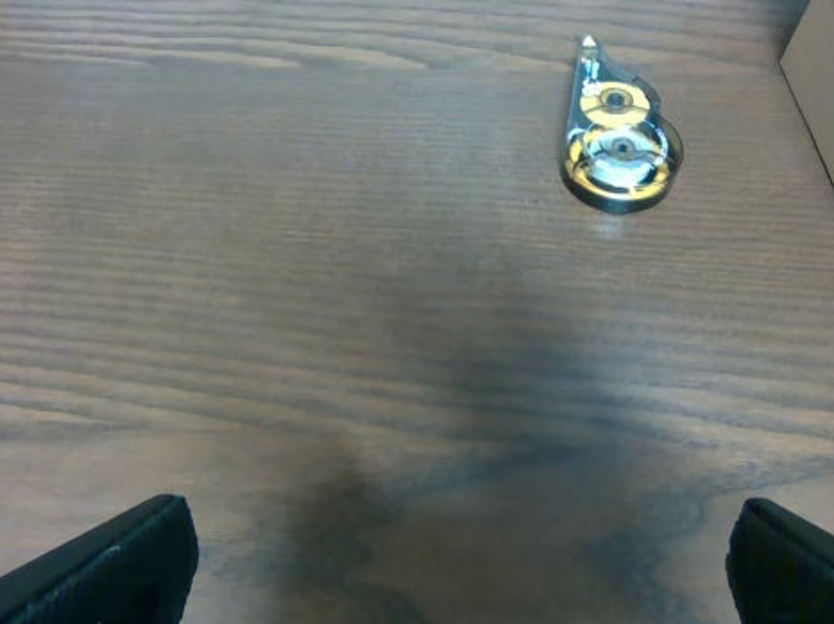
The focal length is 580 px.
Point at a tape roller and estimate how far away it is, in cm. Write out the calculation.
Location: (621, 160)
Endpoints: (567, 118), (676, 137)
Span in the image = √((676 − 567)² + (137 − 118)²) = 111 px
Actual span ≈ 4.5 cm
Distance = focal length × actual span ÷ span in the image = 580 × 4.5 ÷ 111 = 23.5 cm
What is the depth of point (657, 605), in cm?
16.2
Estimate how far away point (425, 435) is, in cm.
18.7
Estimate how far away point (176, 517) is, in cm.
9.1
